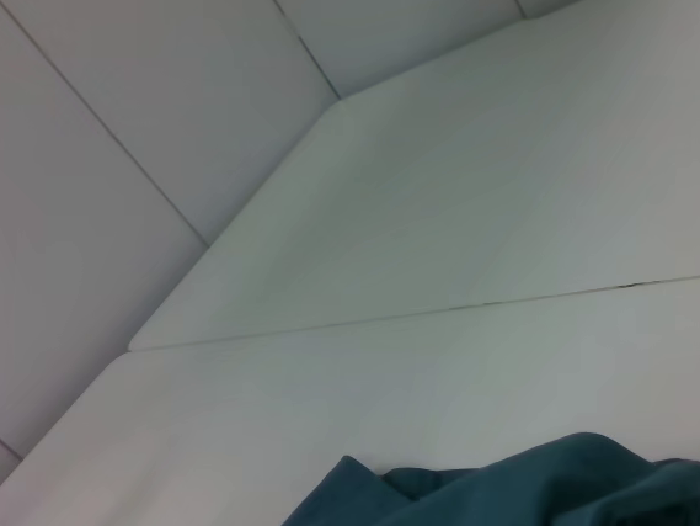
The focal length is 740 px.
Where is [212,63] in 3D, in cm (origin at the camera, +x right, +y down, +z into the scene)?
(-21.3, -30.9, 117.4)

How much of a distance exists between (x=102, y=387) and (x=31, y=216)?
0.240 meters

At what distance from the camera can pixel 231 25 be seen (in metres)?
1.205

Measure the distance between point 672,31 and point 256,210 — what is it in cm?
61.7

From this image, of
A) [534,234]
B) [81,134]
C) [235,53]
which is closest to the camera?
[534,234]

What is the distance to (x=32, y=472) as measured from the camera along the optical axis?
0.860 m

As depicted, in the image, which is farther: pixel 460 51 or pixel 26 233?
pixel 460 51

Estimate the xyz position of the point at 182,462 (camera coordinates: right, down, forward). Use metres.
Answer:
(-0.149, 0.178, 0.668)

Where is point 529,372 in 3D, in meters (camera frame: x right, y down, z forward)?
(0.117, 0.071, 0.482)

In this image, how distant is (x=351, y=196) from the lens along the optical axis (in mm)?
930

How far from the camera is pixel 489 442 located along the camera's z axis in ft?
1.489

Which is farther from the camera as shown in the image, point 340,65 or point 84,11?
point 340,65

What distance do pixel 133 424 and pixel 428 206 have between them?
0.387 metres

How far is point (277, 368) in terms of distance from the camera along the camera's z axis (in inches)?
27.40

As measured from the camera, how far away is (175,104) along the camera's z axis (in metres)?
1.125

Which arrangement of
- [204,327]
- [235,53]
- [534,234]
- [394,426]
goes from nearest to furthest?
[394,426] → [534,234] → [204,327] → [235,53]

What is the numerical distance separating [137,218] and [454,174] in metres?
0.497

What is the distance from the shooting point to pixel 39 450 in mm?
902

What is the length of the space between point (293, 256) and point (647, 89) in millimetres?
426

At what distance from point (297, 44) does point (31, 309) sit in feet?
2.039

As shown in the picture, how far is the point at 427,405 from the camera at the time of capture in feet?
1.700

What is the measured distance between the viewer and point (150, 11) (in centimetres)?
110.9

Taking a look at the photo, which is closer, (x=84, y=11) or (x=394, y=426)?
(x=394, y=426)
